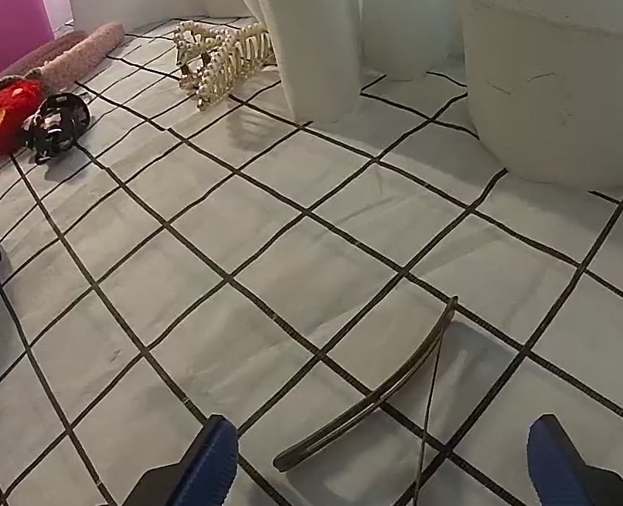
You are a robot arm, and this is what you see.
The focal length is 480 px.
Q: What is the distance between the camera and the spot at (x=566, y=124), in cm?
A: 14.5 centimetres
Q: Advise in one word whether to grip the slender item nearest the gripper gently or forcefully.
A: Gently
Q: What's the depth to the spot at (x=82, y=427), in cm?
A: 13.7 centimetres
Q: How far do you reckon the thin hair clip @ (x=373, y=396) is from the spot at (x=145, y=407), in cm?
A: 7.3 centimetres
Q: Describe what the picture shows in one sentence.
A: A gripper with blue fingertips faces a thin, curved brown item on a white cloth with black grid lines, with white containers, a pearl-covered claw clip and fuzzy pink and red items farther back.
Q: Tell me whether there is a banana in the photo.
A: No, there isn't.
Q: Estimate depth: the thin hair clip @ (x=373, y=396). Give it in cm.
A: 11.6 centimetres
